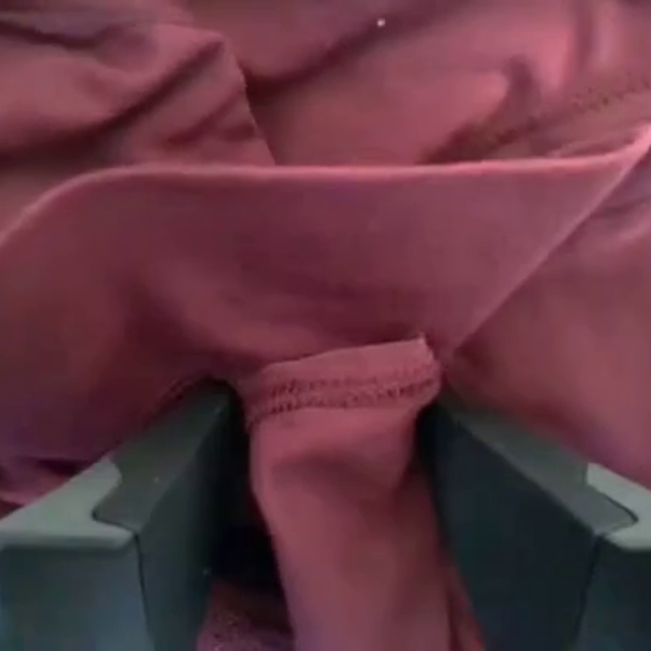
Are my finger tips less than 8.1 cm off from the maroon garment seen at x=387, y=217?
yes
